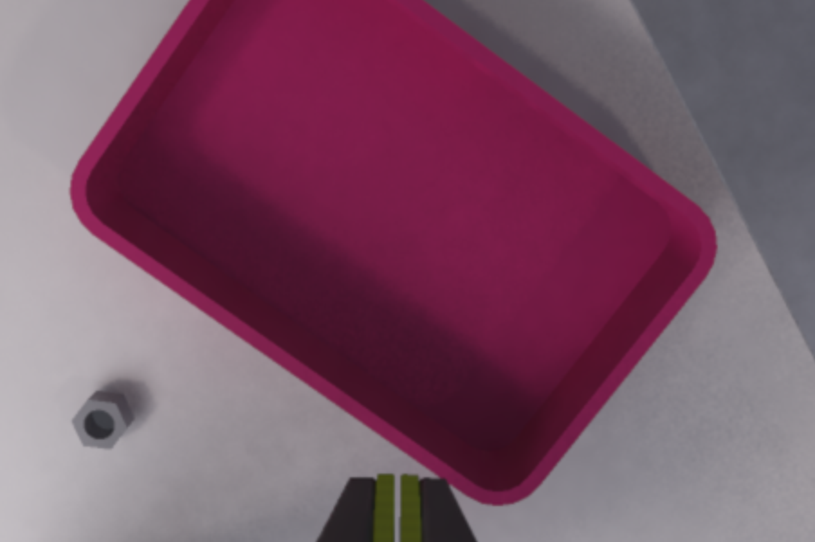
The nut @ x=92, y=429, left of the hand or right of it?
left
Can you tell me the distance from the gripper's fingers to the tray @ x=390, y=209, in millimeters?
approximately 333 millimeters
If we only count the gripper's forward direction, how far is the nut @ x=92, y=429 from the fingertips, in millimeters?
approximately 327 millimeters
